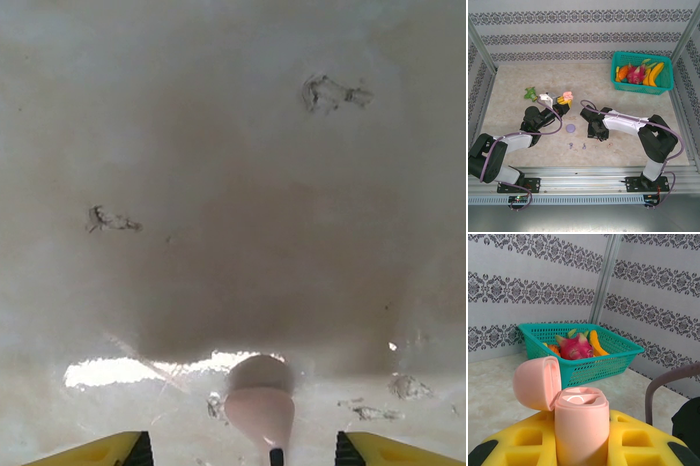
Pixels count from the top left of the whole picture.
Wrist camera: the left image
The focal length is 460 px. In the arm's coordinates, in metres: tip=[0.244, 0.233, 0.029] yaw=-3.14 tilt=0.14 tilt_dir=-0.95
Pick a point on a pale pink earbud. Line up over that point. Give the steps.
Pale pink earbud: at (264, 420)
Where the gripper would land: (250, 406)
Offset right in the picture ≈ 0.004 m
Offset up in the picture ≈ -0.002 m
Picture right, in the arm's axes = (cos(yaw), sin(yaw)) = (cos(-3.14), sin(-3.14)) = (-1.000, -0.002)
Picture up, in the arm's axes = (-sin(yaw), cos(yaw)) = (0.002, -1.000)
Move = offset right × picture right + offset up × picture up = 0.004 × (-1.000, -0.002) + (-0.002) × (0.002, -1.000) = (-0.004, 0.002) m
New position = tip + move = (0.244, 0.233) + (-0.004, 0.002) = (0.240, 0.235) m
Distance to move = √((-0.004)² + 0.002²) = 0.004 m
Lined up already (within 0.02 m)? 0.004 < 0.02, so yes
